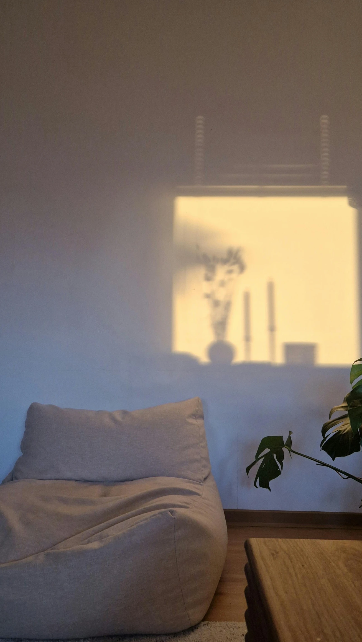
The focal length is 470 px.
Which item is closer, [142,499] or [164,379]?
[142,499]

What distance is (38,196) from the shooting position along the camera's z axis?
2.75 metres

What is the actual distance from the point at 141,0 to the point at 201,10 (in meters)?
0.36

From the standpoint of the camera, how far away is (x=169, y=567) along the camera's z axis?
1.52 metres

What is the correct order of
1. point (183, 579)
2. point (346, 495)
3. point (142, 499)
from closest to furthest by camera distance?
1. point (183, 579)
2. point (142, 499)
3. point (346, 495)

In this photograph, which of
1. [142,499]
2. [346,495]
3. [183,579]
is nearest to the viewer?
[183,579]

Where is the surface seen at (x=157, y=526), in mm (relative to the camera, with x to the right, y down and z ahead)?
(-77, 661, 1530)

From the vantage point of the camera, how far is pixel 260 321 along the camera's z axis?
2626mm

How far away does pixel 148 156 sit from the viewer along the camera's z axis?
2.72 m

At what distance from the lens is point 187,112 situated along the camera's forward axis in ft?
8.93

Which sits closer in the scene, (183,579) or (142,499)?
(183,579)

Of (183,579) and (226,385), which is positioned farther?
(226,385)

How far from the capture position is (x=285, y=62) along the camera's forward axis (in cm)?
271

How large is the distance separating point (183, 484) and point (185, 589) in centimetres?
55

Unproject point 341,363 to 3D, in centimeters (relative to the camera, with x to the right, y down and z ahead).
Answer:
(87, 23, 259)

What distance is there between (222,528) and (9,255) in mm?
1873

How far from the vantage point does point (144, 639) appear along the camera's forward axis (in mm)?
1508

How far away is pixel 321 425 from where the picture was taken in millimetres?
2599

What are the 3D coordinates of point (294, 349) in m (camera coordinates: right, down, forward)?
(0.62, 0.16, 2.61)

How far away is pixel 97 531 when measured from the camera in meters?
1.64

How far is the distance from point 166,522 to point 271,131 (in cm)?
216

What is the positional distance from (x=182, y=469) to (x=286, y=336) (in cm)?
92

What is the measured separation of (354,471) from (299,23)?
8.35ft
